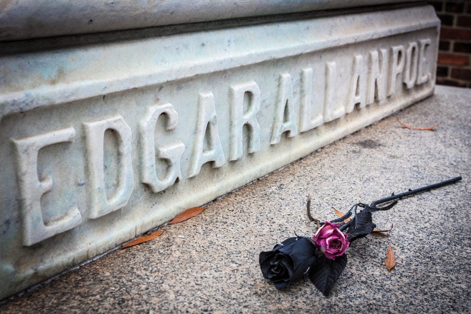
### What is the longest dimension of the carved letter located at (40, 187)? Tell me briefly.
That's around 4.4 inches.

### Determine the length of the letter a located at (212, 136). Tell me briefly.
Maybe 4.2 inches.

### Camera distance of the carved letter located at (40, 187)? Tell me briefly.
Looks like 30.9 inches.

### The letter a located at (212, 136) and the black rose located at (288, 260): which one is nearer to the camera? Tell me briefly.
The black rose.

